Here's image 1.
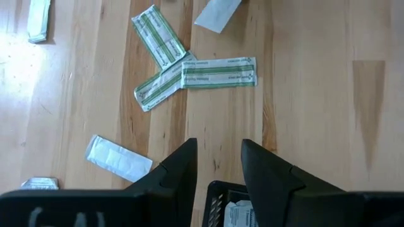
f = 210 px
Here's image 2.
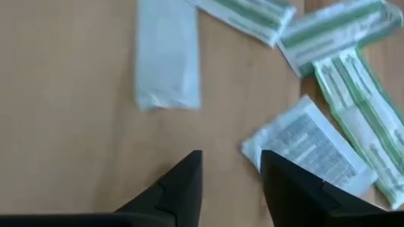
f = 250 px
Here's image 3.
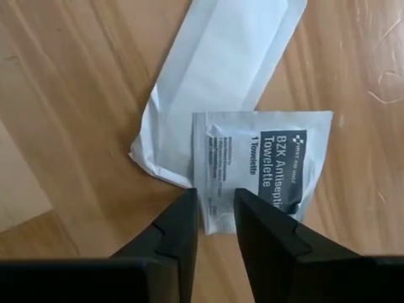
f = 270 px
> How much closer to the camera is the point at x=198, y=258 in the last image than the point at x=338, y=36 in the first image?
10.4cm
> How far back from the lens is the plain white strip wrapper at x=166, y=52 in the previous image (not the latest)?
13.9cm
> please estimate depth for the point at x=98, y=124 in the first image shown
26.1cm
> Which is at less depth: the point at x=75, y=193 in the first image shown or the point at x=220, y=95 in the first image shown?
the point at x=75, y=193 in the first image shown
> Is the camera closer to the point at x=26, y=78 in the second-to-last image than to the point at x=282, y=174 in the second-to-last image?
no
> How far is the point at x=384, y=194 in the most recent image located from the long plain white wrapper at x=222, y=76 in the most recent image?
10.3cm
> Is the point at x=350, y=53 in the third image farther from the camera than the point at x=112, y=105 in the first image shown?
no
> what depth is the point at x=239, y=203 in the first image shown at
21.7cm
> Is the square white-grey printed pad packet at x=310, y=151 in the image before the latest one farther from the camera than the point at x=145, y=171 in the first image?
no
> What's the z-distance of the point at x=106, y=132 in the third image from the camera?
10.3cm
